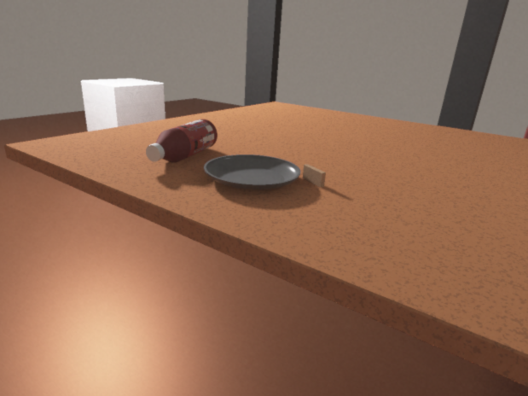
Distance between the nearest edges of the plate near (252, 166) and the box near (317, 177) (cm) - 0.9 cm
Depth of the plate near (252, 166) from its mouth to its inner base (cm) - 1.7 cm
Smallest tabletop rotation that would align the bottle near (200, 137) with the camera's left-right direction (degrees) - 69°
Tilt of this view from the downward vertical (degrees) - 68°
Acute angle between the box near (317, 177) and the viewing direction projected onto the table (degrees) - 32°
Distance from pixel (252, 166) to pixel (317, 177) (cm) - 13.4 cm
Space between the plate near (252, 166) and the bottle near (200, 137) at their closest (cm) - 5.8 cm
